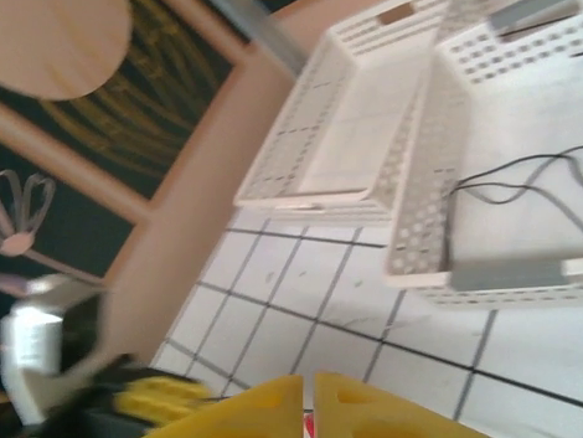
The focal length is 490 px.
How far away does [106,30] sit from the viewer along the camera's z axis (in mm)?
782

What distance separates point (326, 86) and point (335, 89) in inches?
0.73

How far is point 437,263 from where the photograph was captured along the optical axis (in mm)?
454

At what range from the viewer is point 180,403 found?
0.894ft

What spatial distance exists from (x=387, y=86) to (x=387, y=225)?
26.2 centimetres

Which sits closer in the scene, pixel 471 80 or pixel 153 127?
pixel 471 80

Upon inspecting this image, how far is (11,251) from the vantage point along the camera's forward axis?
71.1 cm

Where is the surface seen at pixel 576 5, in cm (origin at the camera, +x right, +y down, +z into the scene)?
(27.0, -20.2, 45.5)

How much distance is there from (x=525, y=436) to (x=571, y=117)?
0.29 m

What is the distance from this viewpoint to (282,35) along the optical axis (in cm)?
94.9

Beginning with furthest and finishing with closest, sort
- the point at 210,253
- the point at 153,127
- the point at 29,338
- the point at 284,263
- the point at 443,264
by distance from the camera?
the point at 210,253
the point at 153,127
the point at 284,263
the point at 443,264
the point at 29,338

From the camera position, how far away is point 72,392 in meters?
0.28

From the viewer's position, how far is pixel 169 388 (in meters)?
0.29

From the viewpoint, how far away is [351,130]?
0.71 meters

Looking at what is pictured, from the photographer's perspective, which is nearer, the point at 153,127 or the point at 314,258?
the point at 314,258

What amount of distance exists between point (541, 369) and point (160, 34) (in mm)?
761

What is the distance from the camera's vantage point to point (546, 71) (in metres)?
0.50

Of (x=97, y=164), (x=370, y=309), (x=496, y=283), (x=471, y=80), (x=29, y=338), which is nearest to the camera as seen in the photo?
(x=29, y=338)

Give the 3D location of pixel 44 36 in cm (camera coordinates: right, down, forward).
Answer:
(-36.8, -27.1, 73.0)

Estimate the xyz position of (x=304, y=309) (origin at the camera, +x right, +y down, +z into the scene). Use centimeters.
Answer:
(1.6, 10.6, 57.5)

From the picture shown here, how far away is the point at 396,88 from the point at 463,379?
429 mm

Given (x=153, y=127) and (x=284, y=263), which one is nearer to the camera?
(x=284, y=263)

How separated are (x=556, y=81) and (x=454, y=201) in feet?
0.52
